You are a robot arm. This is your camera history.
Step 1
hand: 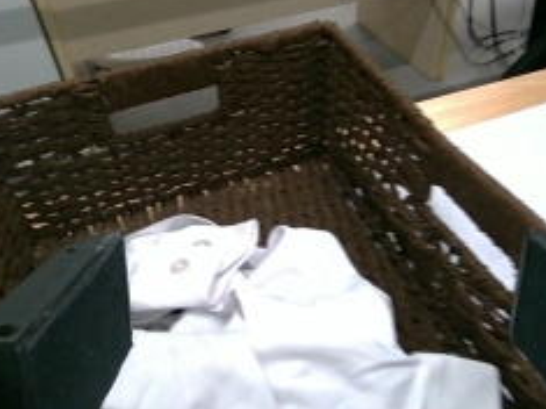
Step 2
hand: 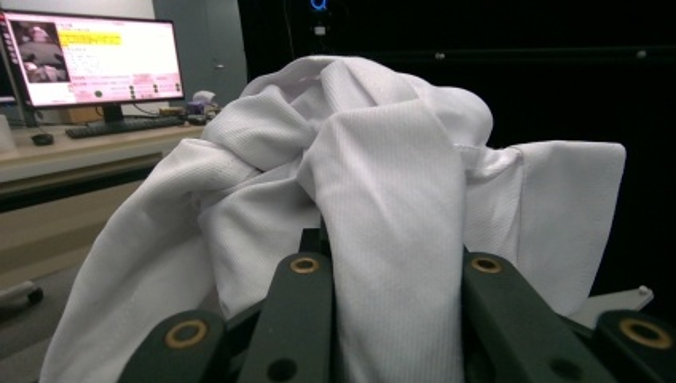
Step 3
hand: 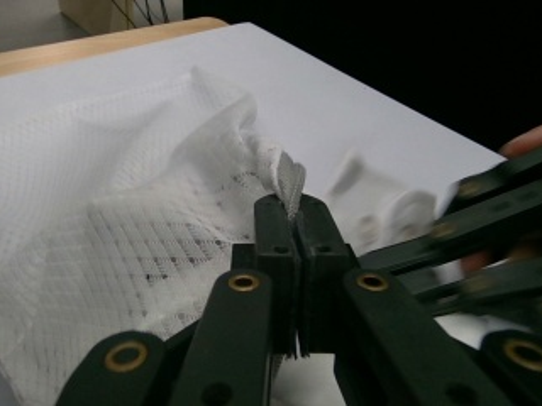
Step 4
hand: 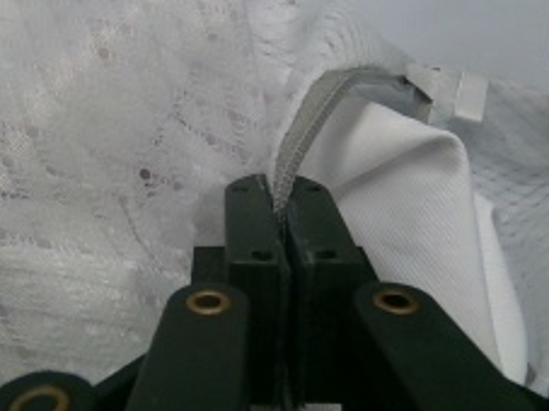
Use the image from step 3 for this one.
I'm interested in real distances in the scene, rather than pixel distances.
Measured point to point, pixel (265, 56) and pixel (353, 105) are 13.3 centimetres apart.
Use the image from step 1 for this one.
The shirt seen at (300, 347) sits 21.2 centimetres from the camera.
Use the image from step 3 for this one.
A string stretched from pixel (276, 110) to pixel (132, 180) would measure 17.8 centimetres.
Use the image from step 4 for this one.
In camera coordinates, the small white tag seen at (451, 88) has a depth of 16.7 centimetres.
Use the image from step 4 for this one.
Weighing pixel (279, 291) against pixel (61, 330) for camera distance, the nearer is pixel (279, 291).
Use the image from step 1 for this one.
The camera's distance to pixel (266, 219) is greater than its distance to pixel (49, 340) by 32.1 centimetres.
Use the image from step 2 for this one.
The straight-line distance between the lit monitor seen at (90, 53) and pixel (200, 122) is 51.3 centimetres.
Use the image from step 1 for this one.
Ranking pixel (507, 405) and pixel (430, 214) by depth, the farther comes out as pixel (430, 214).
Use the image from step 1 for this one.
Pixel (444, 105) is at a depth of 53.2 centimetres.
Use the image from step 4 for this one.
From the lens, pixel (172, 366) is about 6.0 centimetres away.
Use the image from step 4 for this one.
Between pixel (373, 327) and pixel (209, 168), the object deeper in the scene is pixel (209, 168).
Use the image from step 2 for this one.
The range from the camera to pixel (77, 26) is 140.6 centimetres.
